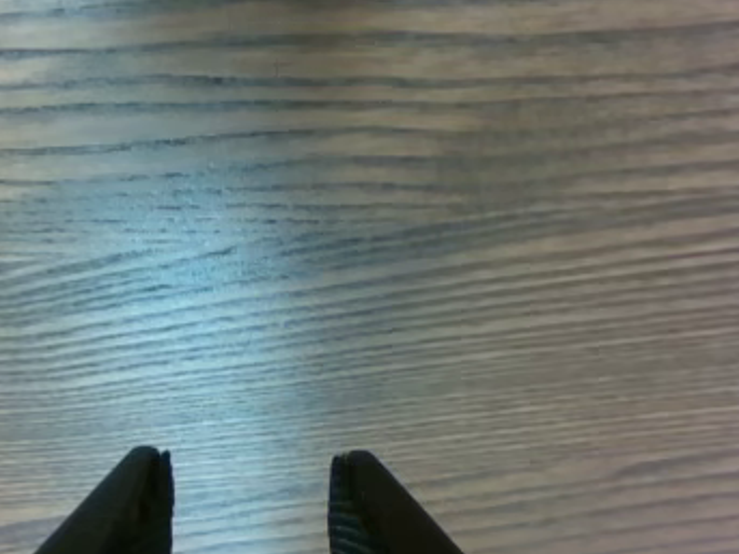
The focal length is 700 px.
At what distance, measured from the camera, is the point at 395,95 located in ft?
0.489

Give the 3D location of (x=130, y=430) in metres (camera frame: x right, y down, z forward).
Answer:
(-0.068, 0.044, 0.195)

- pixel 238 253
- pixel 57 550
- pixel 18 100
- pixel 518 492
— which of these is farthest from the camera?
pixel 518 492

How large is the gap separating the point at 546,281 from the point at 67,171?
119mm

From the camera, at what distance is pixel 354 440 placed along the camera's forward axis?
21.0 cm

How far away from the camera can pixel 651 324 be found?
19.9cm

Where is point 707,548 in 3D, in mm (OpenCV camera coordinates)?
(112, 91, 264)

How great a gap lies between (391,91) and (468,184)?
0.098 ft

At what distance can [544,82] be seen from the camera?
0.153 metres

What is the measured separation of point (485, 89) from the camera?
15.2 centimetres

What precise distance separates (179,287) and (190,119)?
0.045m

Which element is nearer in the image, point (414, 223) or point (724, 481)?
point (414, 223)

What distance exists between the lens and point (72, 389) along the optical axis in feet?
0.598

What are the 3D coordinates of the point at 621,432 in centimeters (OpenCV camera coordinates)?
(7.2, 4.5, 22.3)

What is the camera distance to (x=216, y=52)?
137 mm

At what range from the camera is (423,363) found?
0.195 m

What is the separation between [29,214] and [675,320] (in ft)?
0.544

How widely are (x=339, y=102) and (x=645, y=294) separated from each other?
9.6 cm

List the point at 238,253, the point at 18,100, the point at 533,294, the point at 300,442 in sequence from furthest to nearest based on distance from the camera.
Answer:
the point at 300,442
the point at 533,294
the point at 238,253
the point at 18,100

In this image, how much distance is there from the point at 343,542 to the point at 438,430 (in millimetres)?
128

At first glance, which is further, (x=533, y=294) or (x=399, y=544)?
(x=533, y=294)

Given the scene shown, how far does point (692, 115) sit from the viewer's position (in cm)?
16.4

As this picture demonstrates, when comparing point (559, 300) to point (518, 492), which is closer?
point (559, 300)
